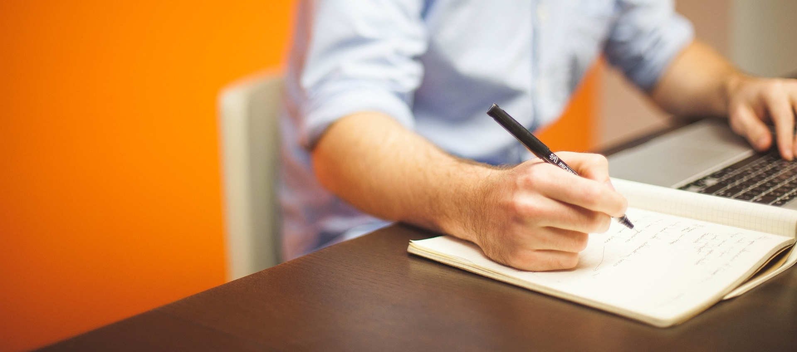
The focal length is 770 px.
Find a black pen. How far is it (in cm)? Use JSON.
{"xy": [536, 146], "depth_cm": 51.5}
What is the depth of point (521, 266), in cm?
51.1
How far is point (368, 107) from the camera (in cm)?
71.6
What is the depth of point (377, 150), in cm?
66.1
